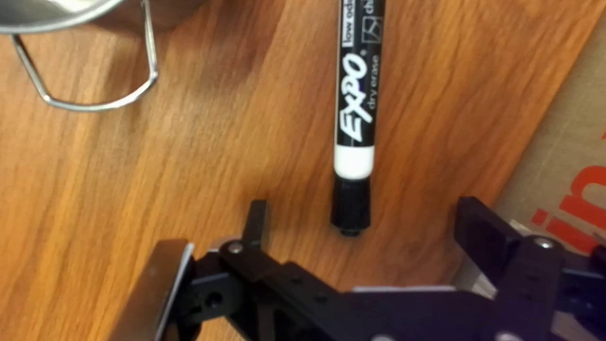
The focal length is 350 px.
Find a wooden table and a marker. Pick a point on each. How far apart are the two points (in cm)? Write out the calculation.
Wooden table: at (227, 138), depth ~ 15.5 cm
Marker: at (358, 95), depth ~ 13.7 cm
Offset across the image ~ 5.7 cm
Depth offset = 15.5 - 13.7 = 1.8 cm
Distance = sqrt(offset across the image**2 + depth offset**2) = sqrt(5.7**2 + 1.8**2) = 6.0 cm
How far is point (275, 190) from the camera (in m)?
0.16
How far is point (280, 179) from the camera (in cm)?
16.1
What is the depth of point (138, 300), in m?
0.09
